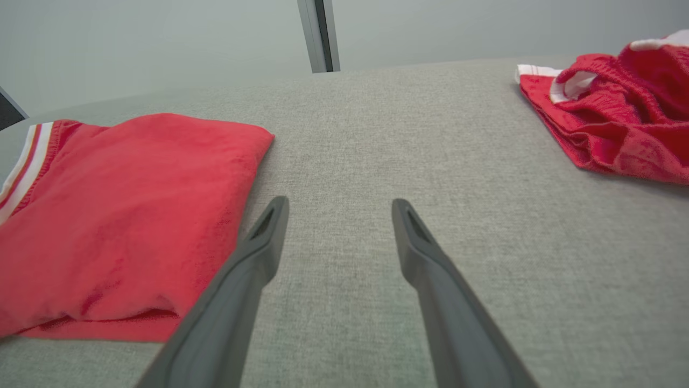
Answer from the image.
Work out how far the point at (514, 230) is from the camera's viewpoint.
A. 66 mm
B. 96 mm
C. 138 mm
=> C
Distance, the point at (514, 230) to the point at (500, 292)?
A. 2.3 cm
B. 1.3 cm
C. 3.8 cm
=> C
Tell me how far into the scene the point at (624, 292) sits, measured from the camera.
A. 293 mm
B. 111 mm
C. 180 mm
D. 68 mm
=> B
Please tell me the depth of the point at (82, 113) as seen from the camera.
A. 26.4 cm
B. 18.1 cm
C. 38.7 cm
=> C
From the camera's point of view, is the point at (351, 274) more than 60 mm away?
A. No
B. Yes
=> B
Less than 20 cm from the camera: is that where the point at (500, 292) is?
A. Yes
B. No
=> A
